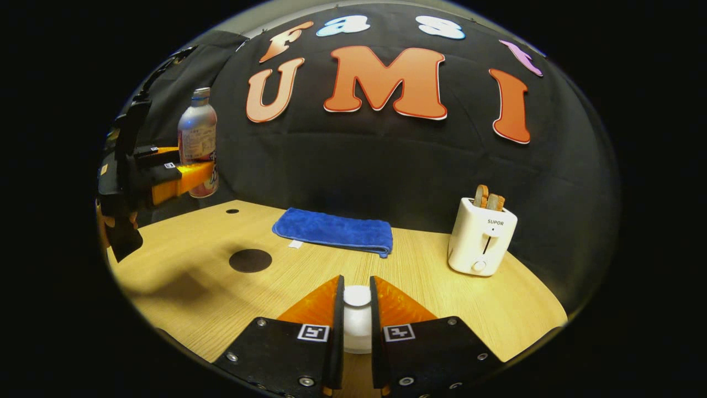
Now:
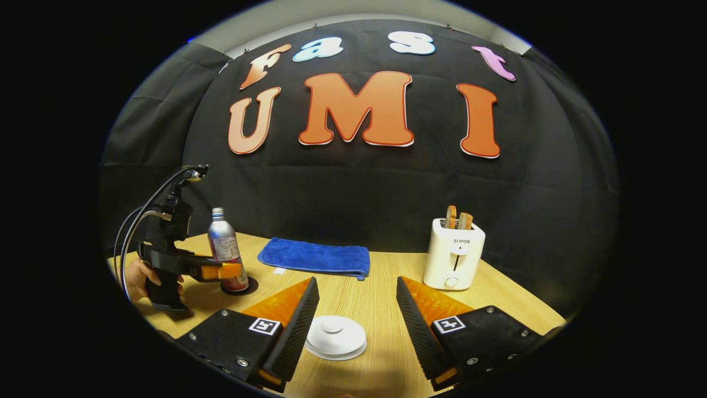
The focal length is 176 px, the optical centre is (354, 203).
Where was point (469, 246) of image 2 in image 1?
[502, 229]
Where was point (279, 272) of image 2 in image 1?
[295, 246]
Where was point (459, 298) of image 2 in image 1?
[483, 284]
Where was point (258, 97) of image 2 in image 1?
[280, 68]
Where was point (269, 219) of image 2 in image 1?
[286, 189]
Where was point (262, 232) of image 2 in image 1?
[278, 203]
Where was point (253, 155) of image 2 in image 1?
[273, 123]
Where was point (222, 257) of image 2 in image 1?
moved
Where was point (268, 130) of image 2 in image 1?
[290, 98]
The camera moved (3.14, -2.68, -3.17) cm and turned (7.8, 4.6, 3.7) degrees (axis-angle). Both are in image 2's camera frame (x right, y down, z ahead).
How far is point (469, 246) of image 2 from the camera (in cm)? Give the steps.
In image 1: (502, 229)
Lens distortion: too large to triangulate
Depth by eye ~ 29.2 cm
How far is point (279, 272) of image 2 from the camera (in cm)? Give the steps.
In image 1: (295, 246)
Lens distortion: too large to triangulate
Depth by eye ~ 40.2 cm
